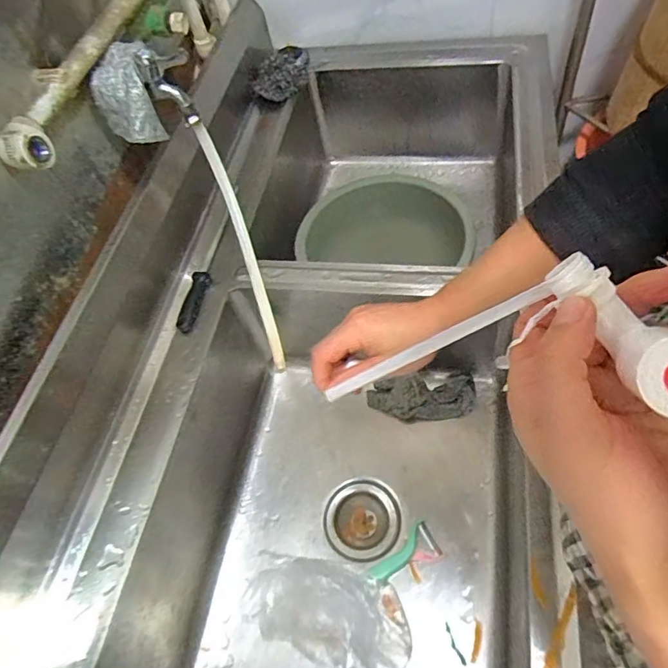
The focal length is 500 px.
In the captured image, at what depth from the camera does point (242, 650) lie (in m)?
0.719

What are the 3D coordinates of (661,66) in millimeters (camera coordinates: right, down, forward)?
(515, -420, 744)

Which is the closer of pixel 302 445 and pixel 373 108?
pixel 302 445

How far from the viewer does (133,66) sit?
1.971 feet

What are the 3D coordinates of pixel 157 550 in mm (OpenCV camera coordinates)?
(-206, 254, 618)

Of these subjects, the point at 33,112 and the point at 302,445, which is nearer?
the point at 33,112

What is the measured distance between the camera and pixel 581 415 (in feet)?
0.656

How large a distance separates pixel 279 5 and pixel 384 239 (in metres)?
0.498

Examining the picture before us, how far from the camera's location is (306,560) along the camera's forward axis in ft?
2.476

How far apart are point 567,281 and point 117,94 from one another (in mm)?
608

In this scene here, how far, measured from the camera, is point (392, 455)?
835mm

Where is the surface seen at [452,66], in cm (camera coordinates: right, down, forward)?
(23.8, -53.4, 96.5)

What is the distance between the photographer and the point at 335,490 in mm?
818

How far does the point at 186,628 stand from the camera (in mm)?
707

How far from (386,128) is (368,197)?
0.252 metres

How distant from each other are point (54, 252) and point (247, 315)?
0.277m

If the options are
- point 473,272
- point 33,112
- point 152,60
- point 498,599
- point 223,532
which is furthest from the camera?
point 223,532

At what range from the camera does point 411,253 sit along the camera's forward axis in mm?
1027

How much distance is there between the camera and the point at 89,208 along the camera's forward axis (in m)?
0.672

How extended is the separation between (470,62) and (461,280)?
0.715 m

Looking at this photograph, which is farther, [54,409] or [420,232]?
[420,232]

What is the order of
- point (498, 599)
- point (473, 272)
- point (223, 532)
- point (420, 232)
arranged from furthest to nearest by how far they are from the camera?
point (420, 232) > point (223, 532) > point (498, 599) > point (473, 272)

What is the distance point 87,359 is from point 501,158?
874 millimetres
